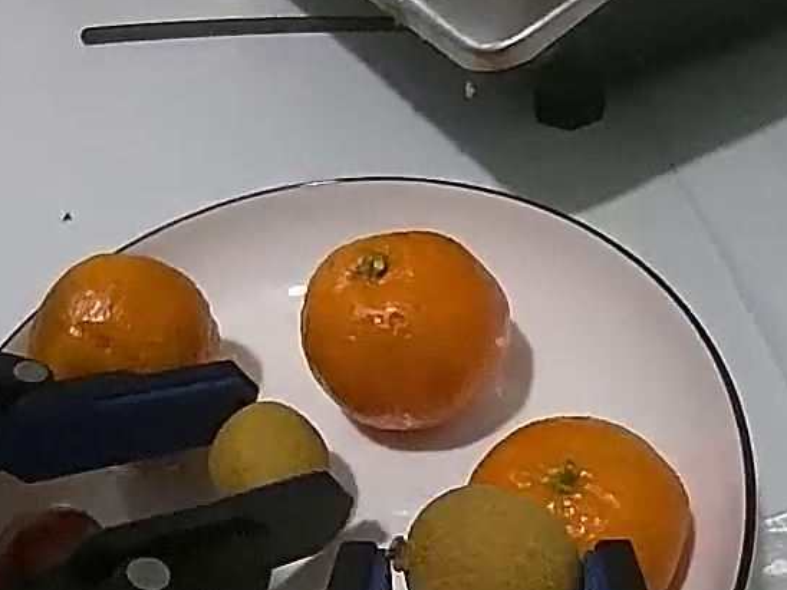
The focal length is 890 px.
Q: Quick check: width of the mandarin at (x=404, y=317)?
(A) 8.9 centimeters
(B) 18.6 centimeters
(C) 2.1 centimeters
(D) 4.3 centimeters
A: D
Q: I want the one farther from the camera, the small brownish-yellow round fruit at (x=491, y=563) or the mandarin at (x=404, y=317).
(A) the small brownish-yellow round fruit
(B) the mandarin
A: B
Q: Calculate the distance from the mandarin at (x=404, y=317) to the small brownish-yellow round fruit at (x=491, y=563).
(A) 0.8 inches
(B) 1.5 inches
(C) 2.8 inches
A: C
